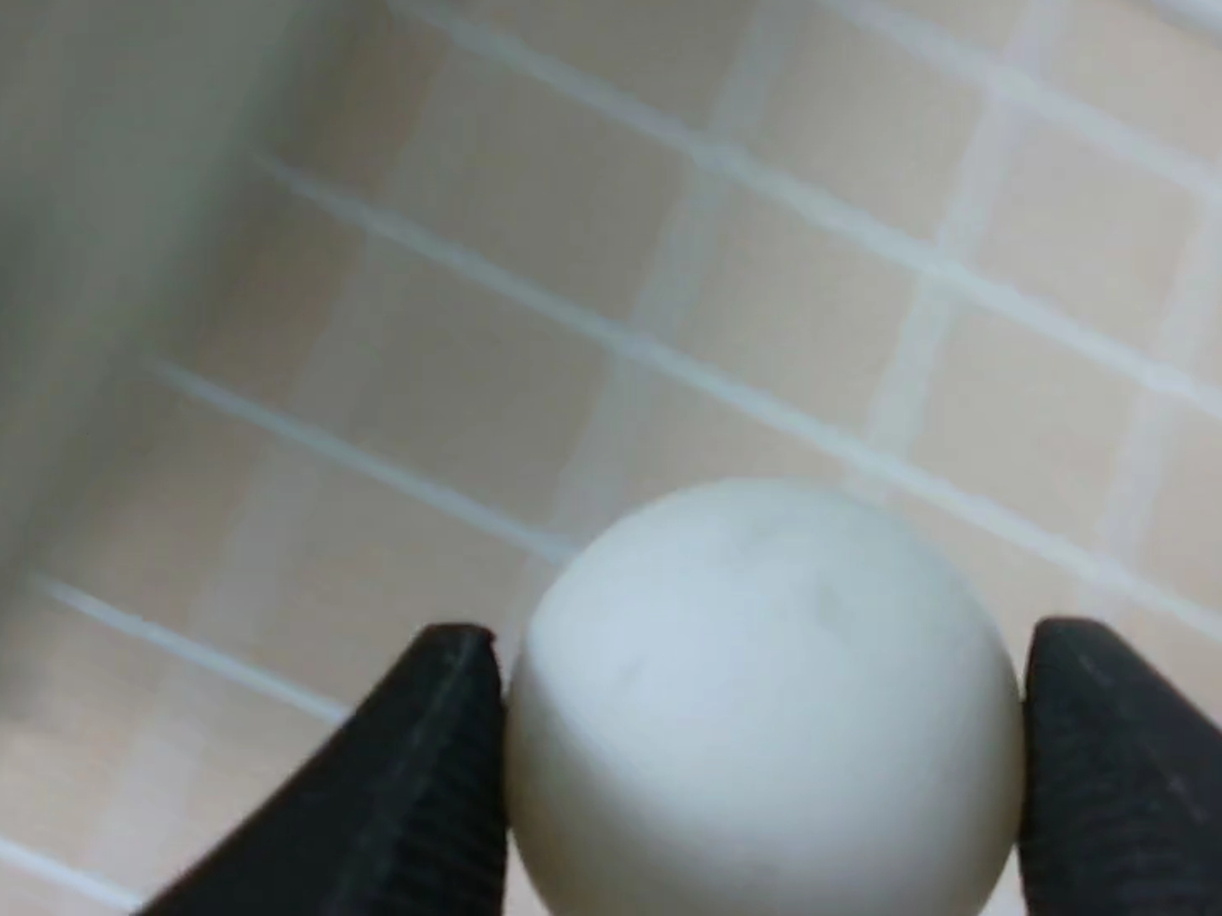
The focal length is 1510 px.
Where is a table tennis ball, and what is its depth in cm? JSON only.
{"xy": [763, 709], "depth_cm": 10.0}
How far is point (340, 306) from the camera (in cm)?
25.9
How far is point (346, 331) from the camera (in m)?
0.259
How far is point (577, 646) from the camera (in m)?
0.107
